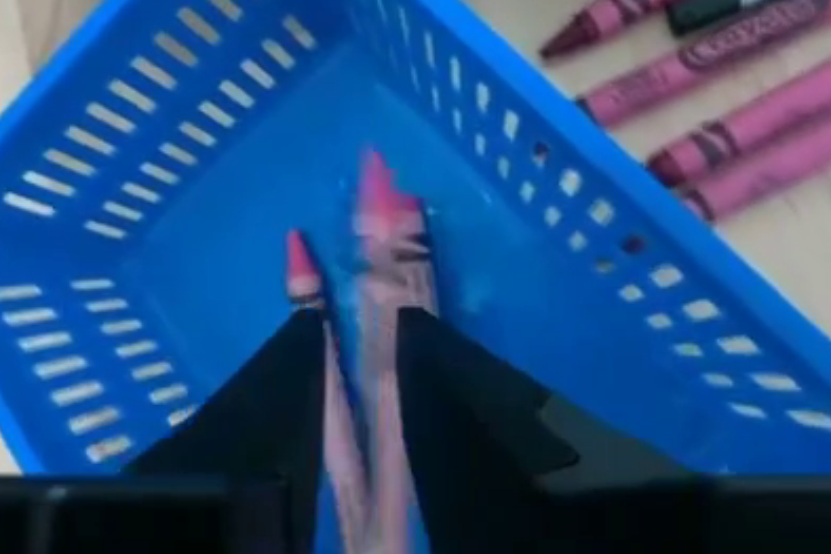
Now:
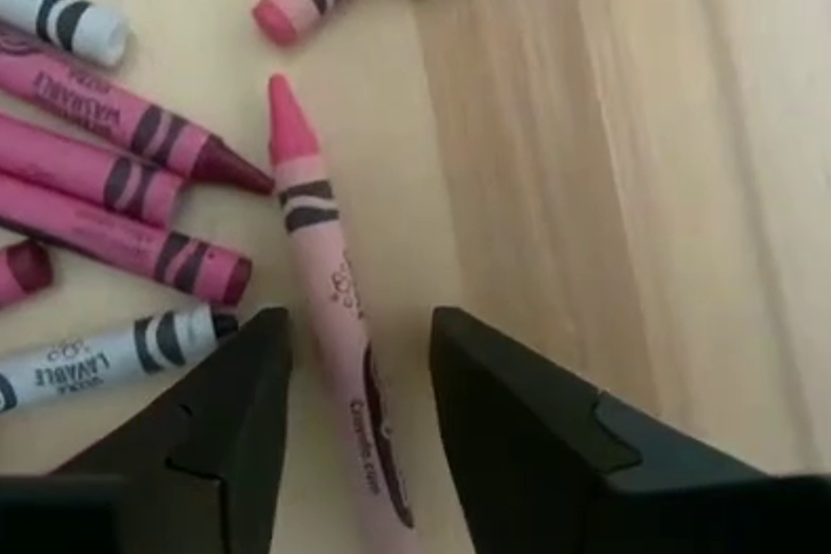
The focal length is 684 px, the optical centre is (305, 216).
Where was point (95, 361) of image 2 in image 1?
out of view
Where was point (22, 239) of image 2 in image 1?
out of view
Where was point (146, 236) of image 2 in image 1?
out of view
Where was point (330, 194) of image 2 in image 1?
out of view
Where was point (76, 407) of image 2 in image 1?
out of view
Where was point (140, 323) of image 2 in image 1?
out of view
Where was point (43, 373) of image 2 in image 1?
out of view
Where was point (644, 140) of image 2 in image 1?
out of view
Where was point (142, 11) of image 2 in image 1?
out of view
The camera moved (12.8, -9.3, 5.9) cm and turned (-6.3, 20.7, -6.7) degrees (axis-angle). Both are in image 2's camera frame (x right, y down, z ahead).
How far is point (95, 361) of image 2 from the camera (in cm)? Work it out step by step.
Same point in image 1: out of view, so can't triangulate
Depth ≈ 10.1 cm
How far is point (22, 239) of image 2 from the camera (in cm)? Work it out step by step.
Same point in image 1: out of view, so can't triangulate
Depth ≈ 10.7 cm
